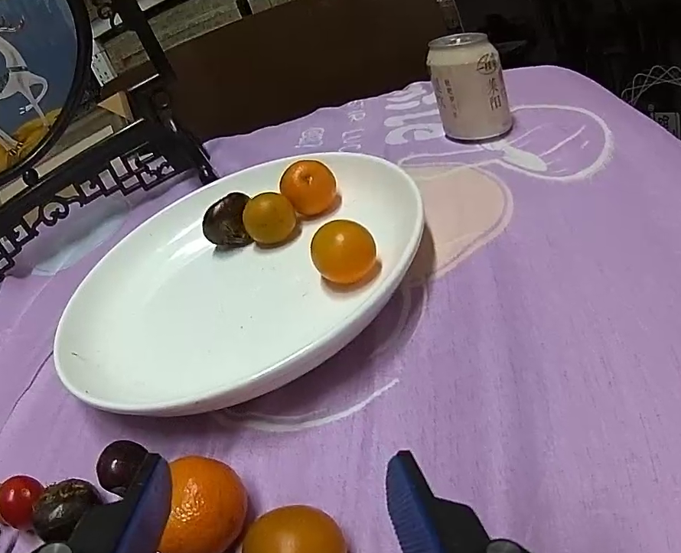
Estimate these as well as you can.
Of the pale can @ (469,88) and the mandarin @ (205,508), the one sitting further away is the pale can.
The white plate @ (167,342) lies at roughly 28 centimetres from the camera.
Measured from the camera, the point at (27,53) is 39 centimetres away.
When the point at (197,110) and the point at (498,411) are compared by camera distance, the farther is the point at (197,110).
Judging by eye, the point at (600,550) is 12 centimetres from the camera.
Of the point at (194,26) and the point at (475,496), the one with the larger depth is the point at (194,26).
Looking through the camera, the point at (502,403) is about 18 centimetres away.
